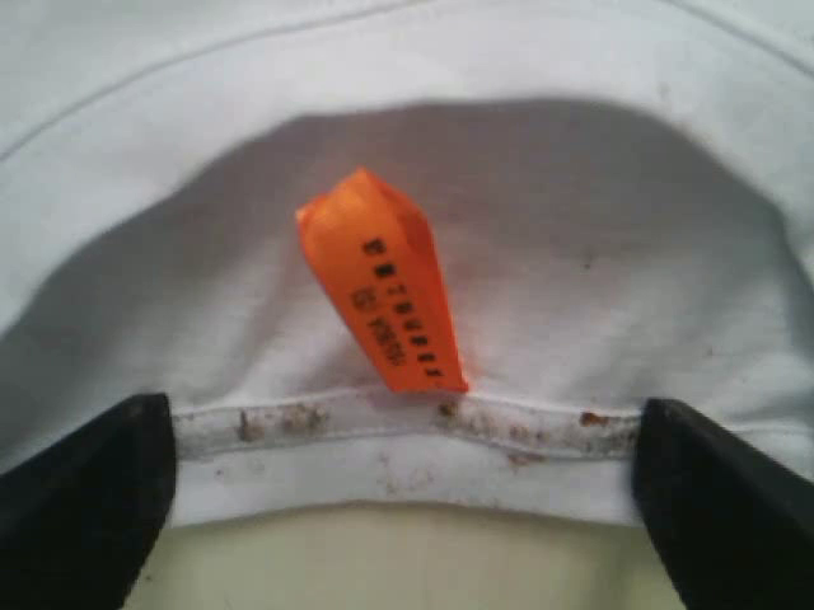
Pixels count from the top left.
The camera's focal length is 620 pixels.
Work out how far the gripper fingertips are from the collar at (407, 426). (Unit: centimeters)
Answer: 0.4
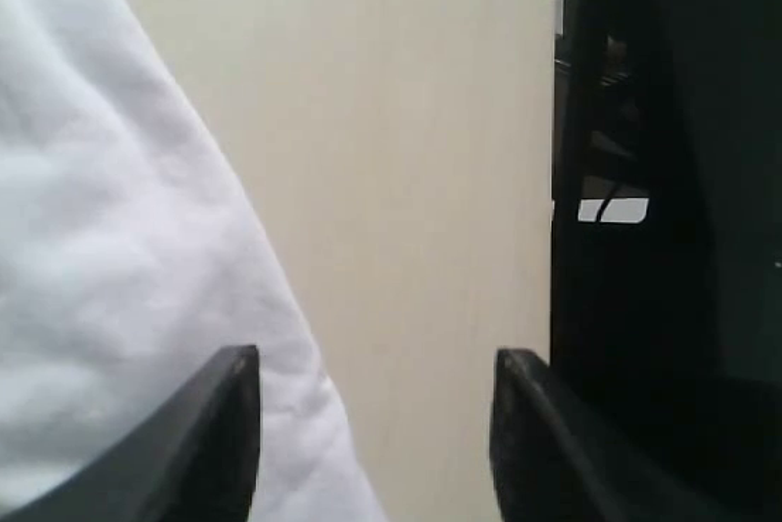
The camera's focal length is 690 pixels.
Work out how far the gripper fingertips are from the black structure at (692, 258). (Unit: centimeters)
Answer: 33.1
